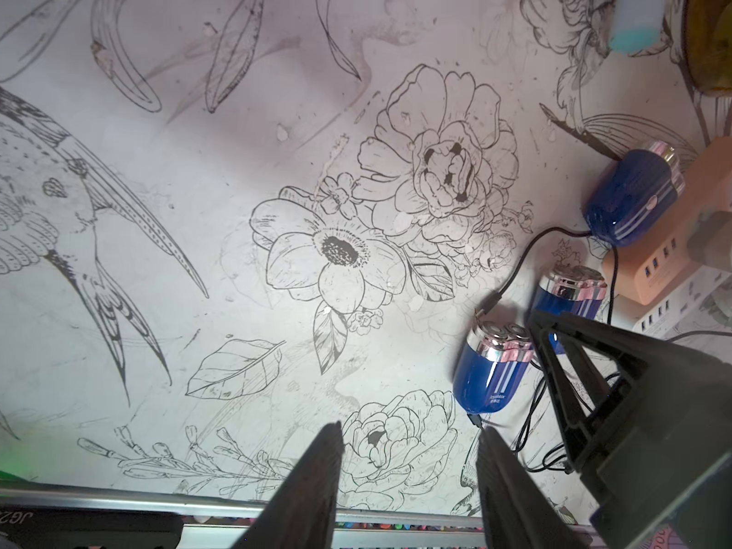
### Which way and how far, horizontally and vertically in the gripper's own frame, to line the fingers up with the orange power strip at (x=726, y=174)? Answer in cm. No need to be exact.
It's 27 cm to the right and 4 cm up in the gripper's frame.

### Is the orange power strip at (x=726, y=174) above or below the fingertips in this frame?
In the frame, the orange power strip at (x=726, y=174) is above the fingertips.

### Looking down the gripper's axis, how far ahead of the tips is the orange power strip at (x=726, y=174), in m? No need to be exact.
It's 0.20 m.

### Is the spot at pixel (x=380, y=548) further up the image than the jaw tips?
No.

